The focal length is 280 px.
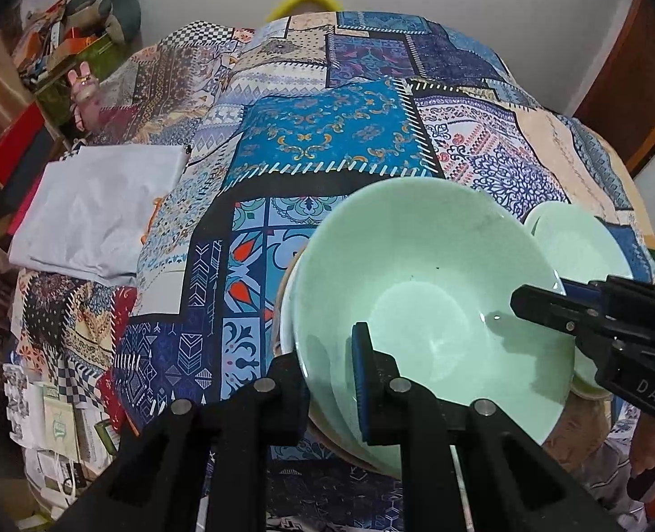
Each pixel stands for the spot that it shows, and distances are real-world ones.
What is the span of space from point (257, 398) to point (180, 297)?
0.149 meters

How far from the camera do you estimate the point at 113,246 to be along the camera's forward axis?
1.215 ft

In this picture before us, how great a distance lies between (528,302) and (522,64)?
2.095 meters

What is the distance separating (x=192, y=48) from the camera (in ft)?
1.775

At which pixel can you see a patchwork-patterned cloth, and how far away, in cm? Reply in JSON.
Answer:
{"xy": [336, 137], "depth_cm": 25.6}

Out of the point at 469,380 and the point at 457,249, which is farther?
the point at 457,249

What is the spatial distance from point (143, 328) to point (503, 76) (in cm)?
81.0

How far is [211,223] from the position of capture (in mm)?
216

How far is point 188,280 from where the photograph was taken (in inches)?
7.64

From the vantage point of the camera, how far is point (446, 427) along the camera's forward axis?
5.6 centimetres

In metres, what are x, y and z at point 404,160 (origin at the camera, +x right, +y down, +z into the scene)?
(0.075, -0.104, 0.250)

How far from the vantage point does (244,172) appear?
24.5 cm

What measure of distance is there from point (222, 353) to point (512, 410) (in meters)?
0.178

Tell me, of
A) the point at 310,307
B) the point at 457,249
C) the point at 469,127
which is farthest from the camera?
the point at 469,127

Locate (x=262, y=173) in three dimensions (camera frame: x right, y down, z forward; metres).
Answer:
(-0.058, -0.081, 0.231)

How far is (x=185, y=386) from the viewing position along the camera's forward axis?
0.157 meters

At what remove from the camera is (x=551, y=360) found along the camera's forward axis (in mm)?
108

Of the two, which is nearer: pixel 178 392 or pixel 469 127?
pixel 178 392

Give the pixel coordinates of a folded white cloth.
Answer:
(97, 214)
